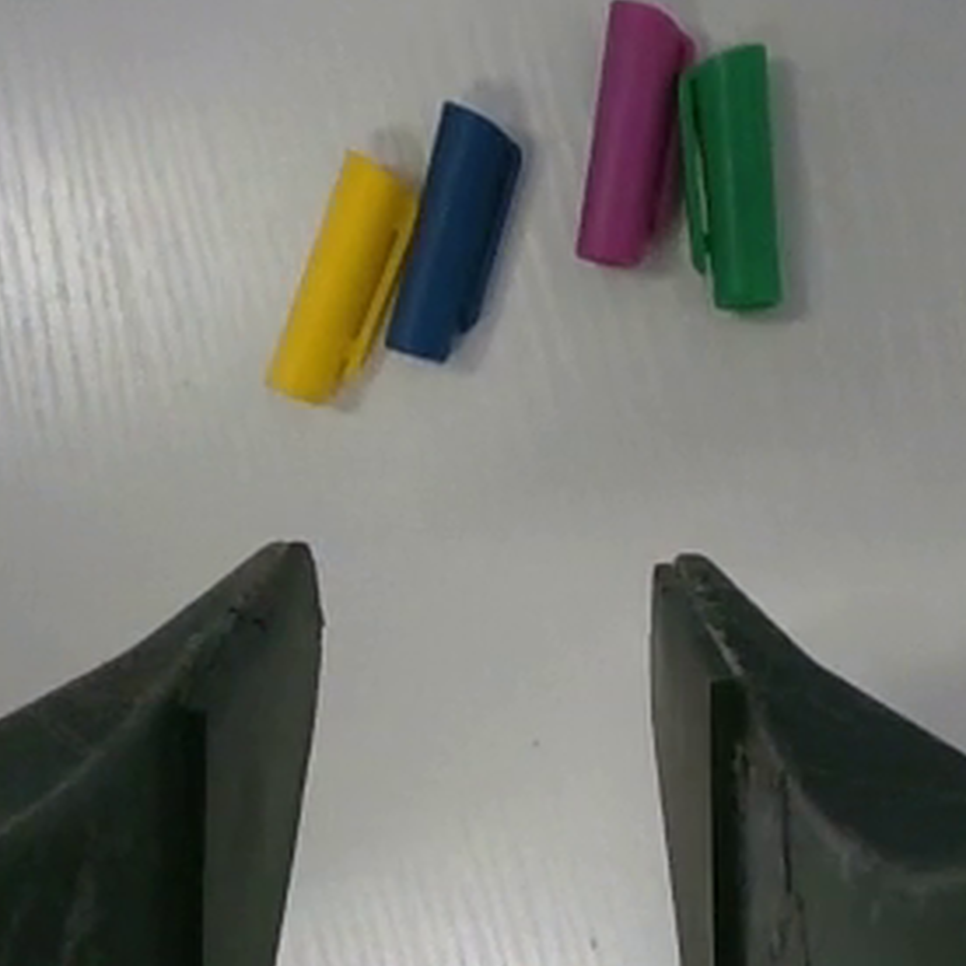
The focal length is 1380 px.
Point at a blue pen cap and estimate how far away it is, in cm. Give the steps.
Position in the image: (467, 194)
Edge pixels: (426, 359), (486, 122)
Size in pixels = √((486 − 426)² + (359 − 122)²) = 244 px
Real size ≈ 4.0 cm
Distance from the camera = focal length × real size / size in pixels = 1380 × 4.0 / 244 = 22.6 cm
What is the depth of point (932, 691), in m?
0.22
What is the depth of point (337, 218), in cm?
22.8
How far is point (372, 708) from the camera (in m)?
0.23
